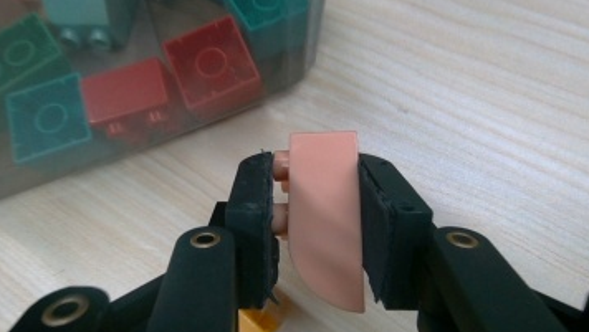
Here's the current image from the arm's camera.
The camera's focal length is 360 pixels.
What depth would a depth sensor at the camera report for the spot at (181, 118)? Give it in metres.

0.146m

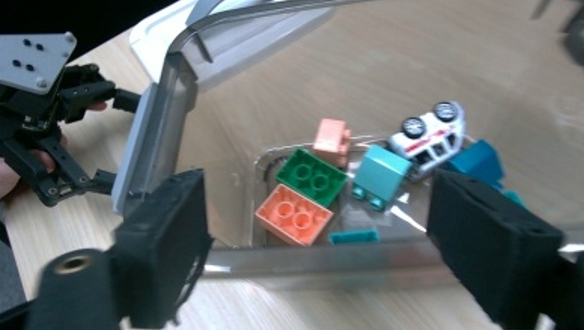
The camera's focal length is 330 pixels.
What depth would a depth sensor at the camera report for the spot at (145, 211)? Give it in metres.

0.074m

